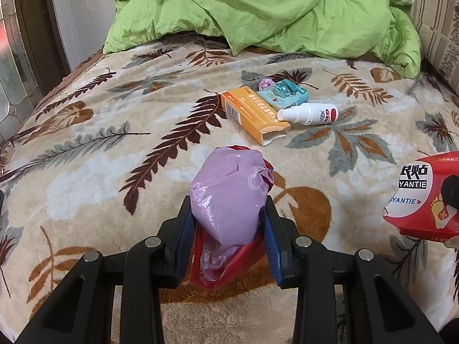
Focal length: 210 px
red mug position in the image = can't see any red mug
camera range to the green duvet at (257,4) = 44.6 centimeters
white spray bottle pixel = (308,114)
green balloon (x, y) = green balloon not visible
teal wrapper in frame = true
